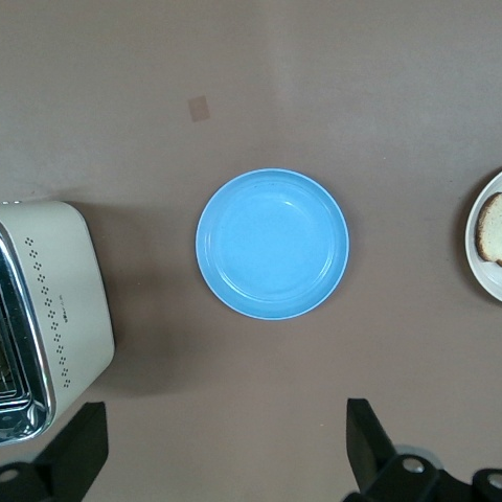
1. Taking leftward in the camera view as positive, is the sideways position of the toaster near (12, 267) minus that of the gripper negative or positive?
Positive
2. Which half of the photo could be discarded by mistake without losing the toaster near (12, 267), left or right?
Right
